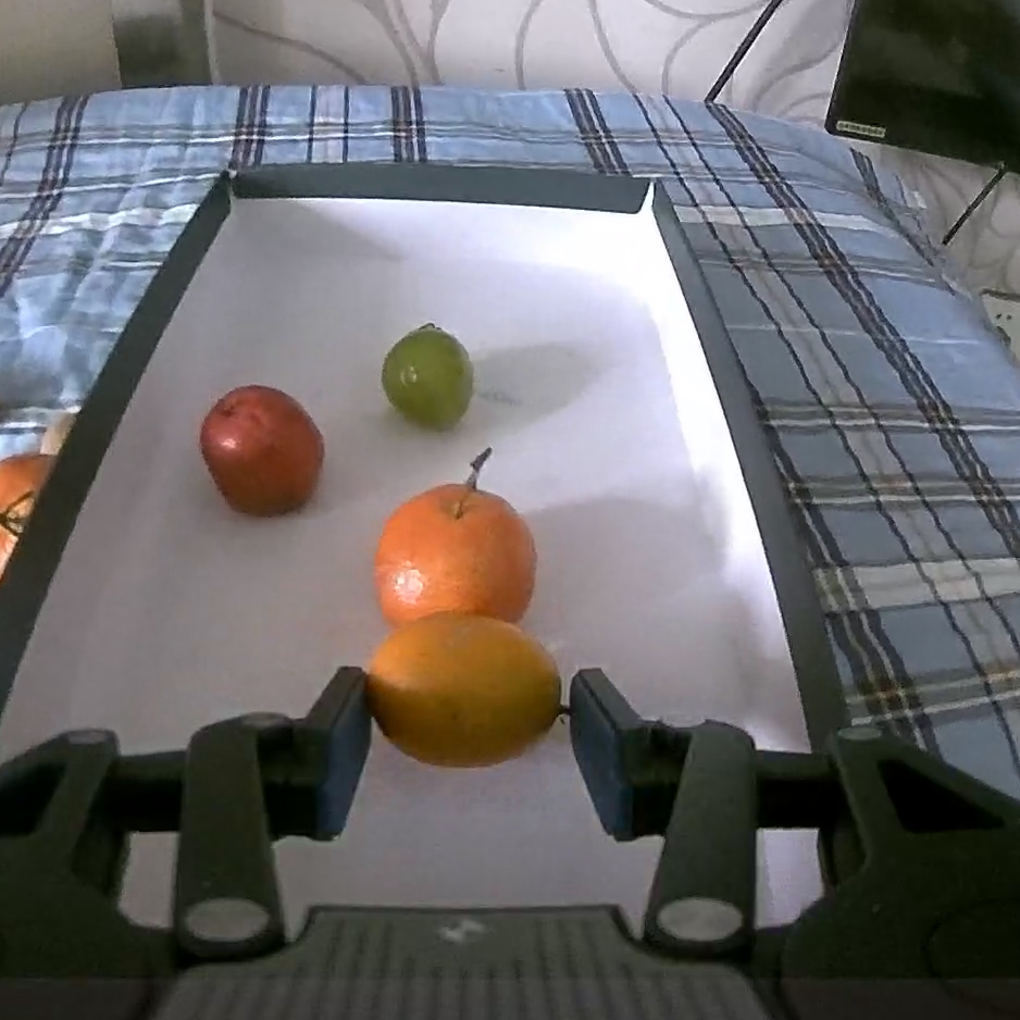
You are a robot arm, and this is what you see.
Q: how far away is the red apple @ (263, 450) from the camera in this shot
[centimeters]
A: Approximately 20.5 cm.
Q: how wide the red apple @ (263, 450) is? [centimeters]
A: Something like 3.1 cm.
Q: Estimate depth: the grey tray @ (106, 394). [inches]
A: Estimated at 8.1 in.
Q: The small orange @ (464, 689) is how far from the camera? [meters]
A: Somewhere near 0.132 m.
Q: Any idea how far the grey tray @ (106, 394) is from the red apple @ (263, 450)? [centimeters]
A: Around 4.9 cm, point to point.
